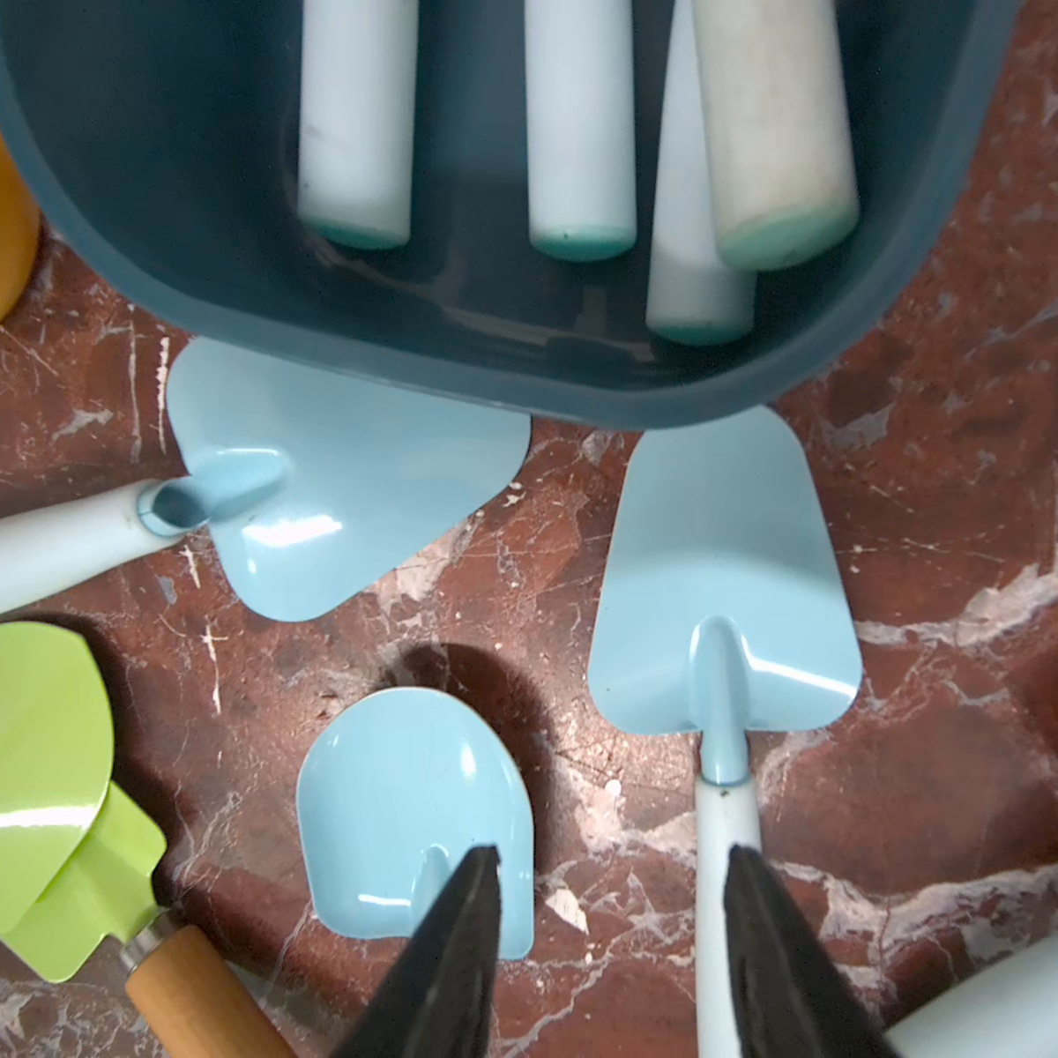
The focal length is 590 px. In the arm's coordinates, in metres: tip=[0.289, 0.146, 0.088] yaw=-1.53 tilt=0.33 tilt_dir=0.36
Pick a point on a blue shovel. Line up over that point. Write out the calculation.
Blue shovel: pixel (726, 566)
Where the gripper would land: (642, 678)
Offset right in the image ≈ 0.021 m
Offset up in the image ≈ 0.032 m
Image right, in the arm's axes = (cos(yaw), sin(yaw)) = (cos(-1.53), sin(-1.53)) = (0.041, -0.999)
Image up, in the arm's axes = (-sin(yaw), cos(yaw)) = (0.999, 0.041)
Move = offset right × image right + offset up × image up = 0.021 × (0.041, -0.999) + 0.032 × (0.999, 0.041) = (0.033, -0.020) m
Goal = tip + move = (0.289, 0.146) + (0.033, -0.020) = (0.322, 0.126) m
Length of the move = √(0.033² + (-0.020)²) = 0.039 m
Lined up before the move (within 0.02 m)? 0.039 ≥ 0.02, so no
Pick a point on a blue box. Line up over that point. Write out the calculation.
Blue box: pixel (422, 361)
Where the gripper would land: (642, 678)
Offset right in the image ≈ -0.036 m
Offset up in the image ≈ 0.076 m
Image right, in the arm's axes = (cos(yaw), sin(yaw)) = (cos(-1.53), sin(-1.53)) = (0.041, -0.999)
Image up, in the arm's axes = (-sin(yaw), cos(yaw)) = (0.999, 0.041)
Move = offset right × image right + offset up × image up = -0.036 × (0.041, -0.999) + 0.076 × (0.999, 0.041) = (0.074, 0.039) m
Goal = tip + move = (0.289, 0.146) + (0.074, 0.039) = (0.363, 0.185) m
Length of the move = √(0.074² + 0.039²) = 0.084 m
Lined up before the move (within 0.02 m)? 0.084 ≥ 0.02, so no
